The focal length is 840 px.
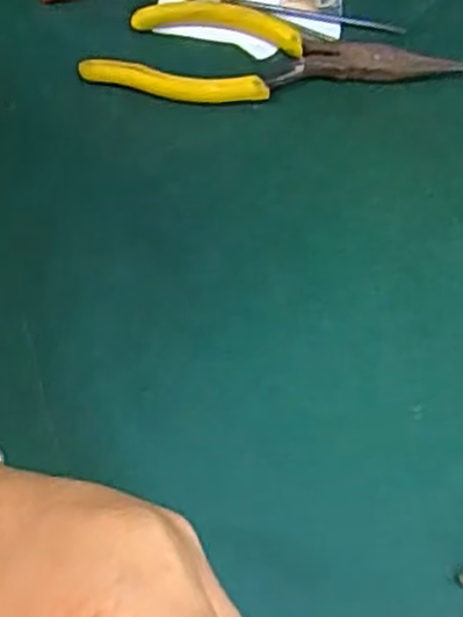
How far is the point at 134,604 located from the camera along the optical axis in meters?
0.145

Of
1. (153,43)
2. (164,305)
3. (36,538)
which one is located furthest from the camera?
(153,43)

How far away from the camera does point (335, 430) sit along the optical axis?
260 mm

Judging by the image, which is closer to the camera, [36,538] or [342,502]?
[36,538]

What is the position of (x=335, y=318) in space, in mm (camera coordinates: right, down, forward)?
(34, 3, 280)

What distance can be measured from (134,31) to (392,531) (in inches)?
8.18

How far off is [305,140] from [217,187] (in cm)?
3.9

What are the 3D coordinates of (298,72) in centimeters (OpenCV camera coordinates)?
(2.5, -9.0, 31.7)

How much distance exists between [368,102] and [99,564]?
22.7 cm

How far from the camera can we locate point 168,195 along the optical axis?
0.298 meters

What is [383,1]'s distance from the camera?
0.346 metres

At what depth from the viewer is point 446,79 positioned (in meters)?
0.330

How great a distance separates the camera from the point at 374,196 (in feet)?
0.999

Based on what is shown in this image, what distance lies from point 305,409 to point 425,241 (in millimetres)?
78

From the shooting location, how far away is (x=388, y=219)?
30.1 centimetres

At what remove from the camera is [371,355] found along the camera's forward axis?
274 millimetres

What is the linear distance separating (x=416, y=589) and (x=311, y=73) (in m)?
0.186

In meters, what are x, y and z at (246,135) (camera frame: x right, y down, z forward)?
(0.006, -0.065, 0.313)

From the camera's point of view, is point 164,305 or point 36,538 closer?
point 36,538

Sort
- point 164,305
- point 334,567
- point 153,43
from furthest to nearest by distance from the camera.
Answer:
point 153,43, point 164,305, point 334,567

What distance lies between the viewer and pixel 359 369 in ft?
0.888

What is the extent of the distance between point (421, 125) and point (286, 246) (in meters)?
0.077

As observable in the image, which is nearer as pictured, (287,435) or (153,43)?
(287,435)
